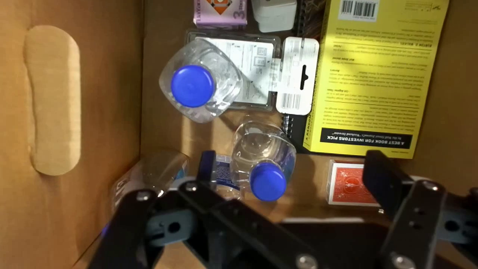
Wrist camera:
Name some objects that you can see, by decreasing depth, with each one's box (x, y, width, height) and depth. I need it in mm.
- red playing card deck: [327, 161, 53, 46]; 398 mm
- black spiral notebook: [282, 0, 44, 154]; 358 mm
- clear plastic package: [186, 29, 95, 82]; 353 mm
- clear bottle: [111, 150, 78, 62]; 348 mm
- yellow book: [304, 0, 144, 158]; 339 mm
- white plastic box: [251, 0, 46, 33]; 317 mm
- purple box: [193, 0, 54, 29]; 309 mm
- clear bottle: [230, 120, 66, 81]; 295 mm
- cardboard box: [0, 0, 478, 269]; 211 mm
- clear bottle: [159, 39, 85, 84]; 186 mm

